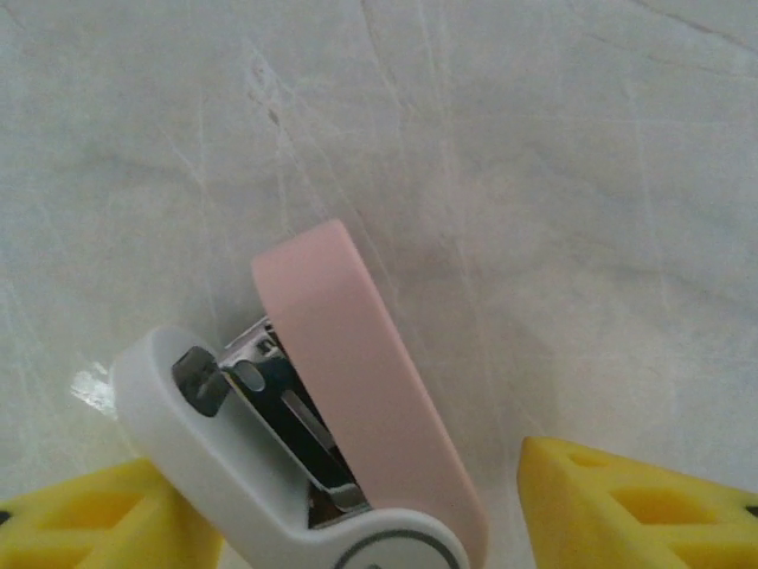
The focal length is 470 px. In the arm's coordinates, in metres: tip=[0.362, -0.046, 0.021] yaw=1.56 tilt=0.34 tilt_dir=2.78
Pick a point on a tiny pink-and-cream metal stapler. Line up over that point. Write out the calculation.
Tiny pink-and-cream metal stapler: pixel (301, 438)
Where the gripper would land: (376, 462)
Offset right in the image: about -0.013 m
Offset up in the image: about 0.016 m
Image right, in the arm's axes = (cos(yaw), sin(yaw)) = (cos(1.56), sin(1.56)) = (0.011, 1.000)
Image up, in the arm's axes = (-sin(yaw), cos(yaw)) = (-1.000, 0.011)
Move = offset right * image right + offset up * image up = -0.013 * (0.011, 1.000) + 0.016 * (-1.000, 0.011) = (-0.016, -0.013) m
Target = tip + move = (0.362, -0.046) + (-0.016, -0.013) = (0.346, -0.059) m
Length of the move = sqrt((-0.016)^2 + (-0.013)^2) = 0.021 m
Lined up to begin with (within 0.02 m)? 0.021 >= 0.02, so no
